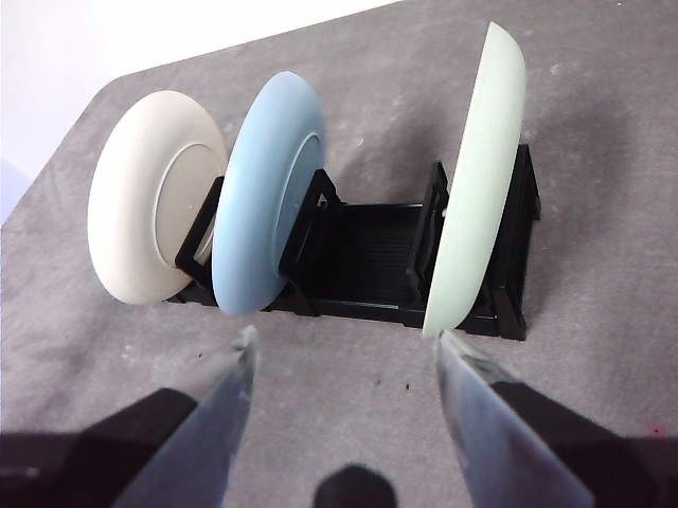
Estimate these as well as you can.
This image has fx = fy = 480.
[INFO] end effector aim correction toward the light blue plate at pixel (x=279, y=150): 4 centimetres left, 2 centimetres up.
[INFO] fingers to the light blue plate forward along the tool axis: 20 centimetres.
